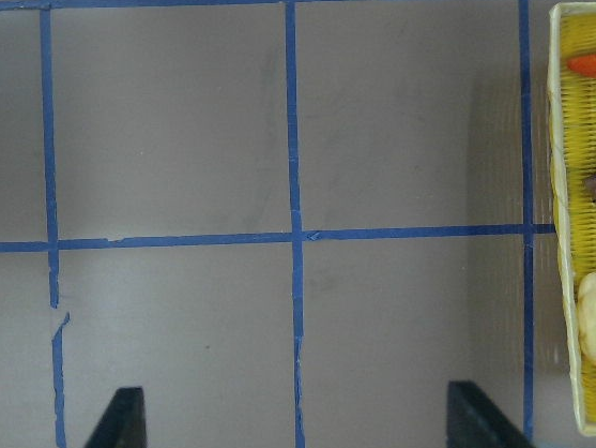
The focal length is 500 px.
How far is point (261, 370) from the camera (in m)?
0.504
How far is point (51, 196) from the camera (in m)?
0.490
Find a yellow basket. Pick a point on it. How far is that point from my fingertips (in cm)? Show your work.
Where the fingertips would meet: at (292, 395), depth ≈ 16.0 cm
Yellow basket: at (572, 19), depth ≈ 47.6 cm
Forward = object depth − fingertip depth = 47.6 − 16.0 = 31.6 cm
Right of the fingertips ≈ 29.4 cm
Down from the fingertips ≈ -24.7 cm
Straight-line distance = √(forward² + right² + down²) = √(31.6² + 29.4² + (-24.7)²) = 49.7 cm
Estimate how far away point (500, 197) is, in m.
0.500
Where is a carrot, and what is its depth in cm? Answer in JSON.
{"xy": [580, 64], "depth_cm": 47.5}
